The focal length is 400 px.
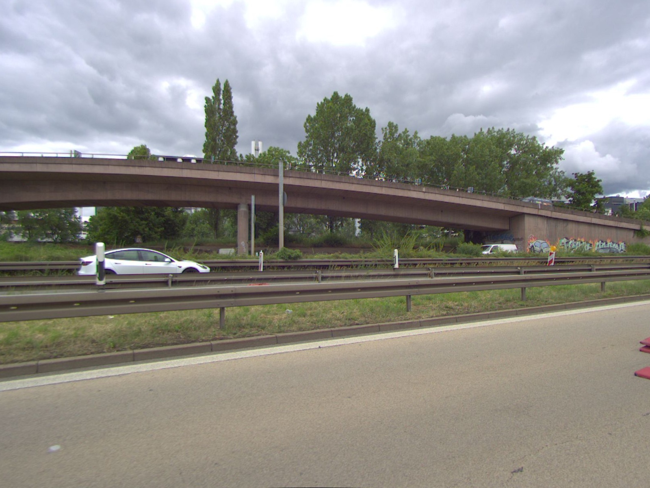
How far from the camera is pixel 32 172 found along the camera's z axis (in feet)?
112

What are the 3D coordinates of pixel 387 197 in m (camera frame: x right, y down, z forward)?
(6.29, -4.48, 40.65)

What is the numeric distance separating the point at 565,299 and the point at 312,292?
23.7ft

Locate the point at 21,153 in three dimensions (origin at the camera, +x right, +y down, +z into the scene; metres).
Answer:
(-25.10, -7.19, 32.71)

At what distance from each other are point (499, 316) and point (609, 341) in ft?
7.41

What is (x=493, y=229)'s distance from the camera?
4922cm

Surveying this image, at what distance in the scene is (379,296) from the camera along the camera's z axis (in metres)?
9.74

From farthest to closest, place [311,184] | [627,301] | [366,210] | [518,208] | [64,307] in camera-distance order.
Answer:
[518,208], [366,210], [311,184], [627,301], [64,307]

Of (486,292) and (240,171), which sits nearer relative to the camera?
(486,292)

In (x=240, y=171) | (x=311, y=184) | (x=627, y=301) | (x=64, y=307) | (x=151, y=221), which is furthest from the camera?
(x=151, y=221)

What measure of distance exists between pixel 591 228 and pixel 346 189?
33.7 metres

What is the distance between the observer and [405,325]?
7455 millimetres

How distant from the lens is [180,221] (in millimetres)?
52451

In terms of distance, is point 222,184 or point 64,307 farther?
point 222,184

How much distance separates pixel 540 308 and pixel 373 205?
3107cm

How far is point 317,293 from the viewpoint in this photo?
709cm

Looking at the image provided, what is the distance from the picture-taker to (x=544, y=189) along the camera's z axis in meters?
70.9

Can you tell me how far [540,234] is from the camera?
1830 inches

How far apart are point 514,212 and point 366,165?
22.0 m

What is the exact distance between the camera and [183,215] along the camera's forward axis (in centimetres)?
5220

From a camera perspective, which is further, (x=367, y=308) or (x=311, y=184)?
(x=311, y=184)

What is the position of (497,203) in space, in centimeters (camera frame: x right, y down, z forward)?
(1846, -415, 4332)

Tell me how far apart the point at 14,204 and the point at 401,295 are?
42.4 metres
